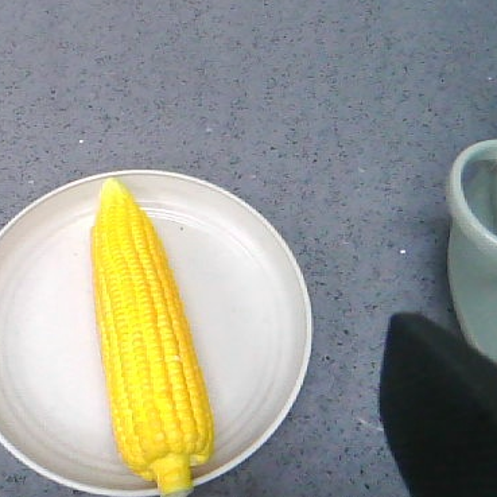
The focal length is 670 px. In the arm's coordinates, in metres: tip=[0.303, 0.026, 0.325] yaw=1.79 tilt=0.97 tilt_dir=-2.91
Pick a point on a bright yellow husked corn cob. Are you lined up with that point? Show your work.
Bright yellow husked corn cob: pixel (155, 384)
Spot straight below the gripper: below the image
Error right in the image ≈ -0.006 m
Error up in the image ≈ 0.065 m
Image right, in the arm's axes = (cos(yaw), sin(yaw)) = (cos(1.79), sin(1.79)) = (-0.217, 0.976)
Image up, in the arm's axes = (-sin(yaw), cos(yaw)) = (-0.976, -0.217)
Move = error right · image right + error up · image up = -0.006 · (-0.217, 0.976) + 0.065 · (-0.976, -0.217) = (-0.062, -0.020) m
Target = tip + move = (0.303, 0.026) + (-0.062, -0.020) = (0.241, 0.006) m
Length of the move = √((-0.062)² + (-0.020)²) = 0.065 m
Lined up (within 0.02 m)? 0.065 ≥ 0.02, so no
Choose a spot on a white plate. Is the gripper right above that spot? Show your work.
White plate: pixel (27, 319)
Spot straight below the gripper: below the image
Error right in the image ≈ -0.083 m
Error up in the image ≈ 0.120 m
Image right, in the arm's axes = (cos(yaw), sin(yaw)) = (cos(1.79), sin(1.79)) = (-0.217, 0.976)
Image up, in the arm's axes = (-sin(yaw), cos(yaw)) = (-0.976, -0.217)
Move = error right · image right + error up · image up = -0.083 · (-0.217, 0.976) + 0.120 · (-0.976, -0.217) = (-0.099, -0.107) m
Target = tip + move = (0.303, 0.026) + (-0.099, -0.107) = (0.204, -0.081) m
Length of the move = √((-0.099)² + (-0.107)²) = 0.146 m
Lined up (within 0.02 m)? 0.146 ≥ 0.02, so no
